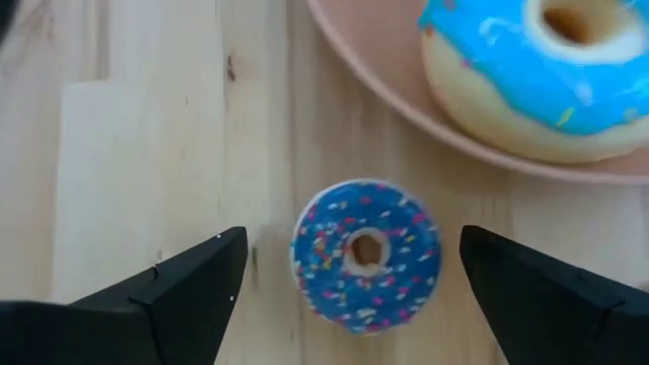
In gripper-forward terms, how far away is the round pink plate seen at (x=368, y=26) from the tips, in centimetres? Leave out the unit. 3.9
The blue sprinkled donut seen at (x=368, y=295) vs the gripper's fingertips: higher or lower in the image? Lower
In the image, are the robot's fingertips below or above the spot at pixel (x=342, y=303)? Above
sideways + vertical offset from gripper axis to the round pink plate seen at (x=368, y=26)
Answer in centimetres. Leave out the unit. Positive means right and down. (0.5, -7.0)
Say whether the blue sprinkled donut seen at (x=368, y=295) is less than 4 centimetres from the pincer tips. Yes
